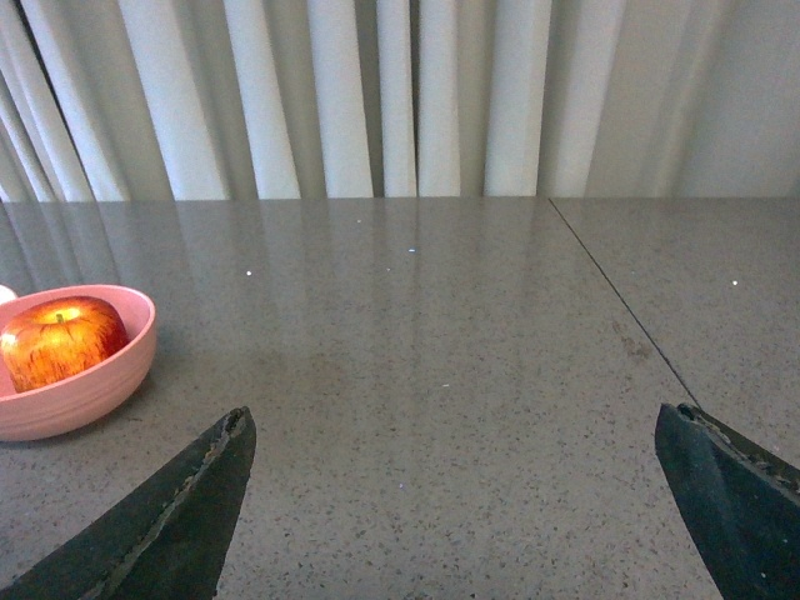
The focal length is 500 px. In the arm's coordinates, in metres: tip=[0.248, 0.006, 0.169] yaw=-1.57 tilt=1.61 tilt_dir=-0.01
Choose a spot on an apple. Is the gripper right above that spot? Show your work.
Apple: pixel (63, 336)
Spot straight below the gripper: below the image
Error right in the image ≈ -0.217 m
Error up in the image ≈ 0.180 m
Image right, in the arm's axes = (cos(yaw), sin(yaw)) = (cos(-1.57), sin(-1.57)) = (0.001, -1.000)
Image up, in the arm's axes = (-sin(yaw), cos(yaw)) = (1.000, 0.001)
Move = error right × image right + error up × image up = -0.217 × (0.001, -1.000) + 0.180 × (1.000, 0.001) = (0.180, 0.217) m
Target = tip + move = (0.248, 0.006) + (0.180, 0.217) = (0.428, 0.223) m
Distance to move = √(0.180² + 0.217²) = 0.282 m
Lined up (within 0.02 m)? 0.282 ≥ 0.02, so no
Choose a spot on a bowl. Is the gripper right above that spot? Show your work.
Bowl: pixel (54, 409)
Spot straight below the gripper: below the image
Error right in the image ≈ -0.206 m
Error up in the image ≈ 0.140 m
Image right, in the arm's axes = (cos(yaw), sin(yaw)) = (cos(-1.57), sin(-1.57)) = (0.001, -1.000)
Image up, in the arm's axes = (-sin(yaw), cos(yaw)) = (1.000, 0.001)
Move = error right × image right + error up × image up = -0.206 × (0.001, -1.000) + 0.140 × (1.000, 0.001) = (0.140, 0.206) m
Target = tip + move = (0.248, 0.006) + (0.140, 0.206) = (0.388, 0.212) m
Distance to move = √(0.140² + 0.206²) = 0.249 m
Lined up (within 0.02 m)? 0.249 ≥ 0.02, so no
